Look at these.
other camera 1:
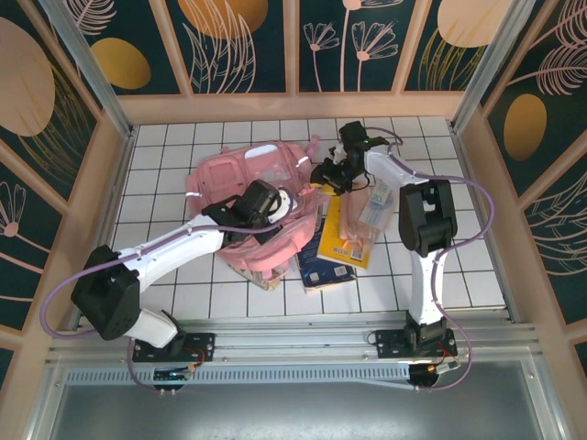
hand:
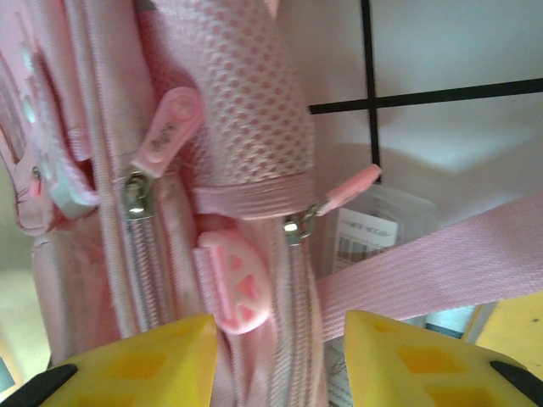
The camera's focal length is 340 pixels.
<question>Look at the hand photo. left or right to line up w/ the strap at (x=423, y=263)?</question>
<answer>right</answer>
